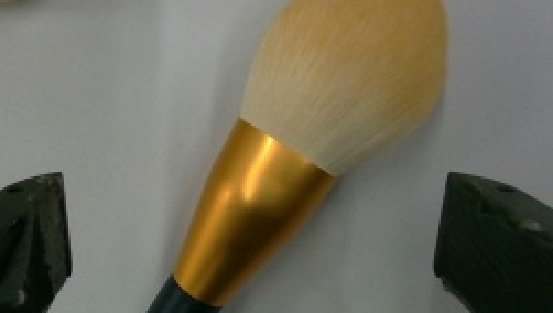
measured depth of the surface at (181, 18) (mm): 138
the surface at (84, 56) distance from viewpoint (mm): 139
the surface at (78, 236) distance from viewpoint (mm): 138
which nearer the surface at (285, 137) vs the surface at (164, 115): surface at (285, 137)
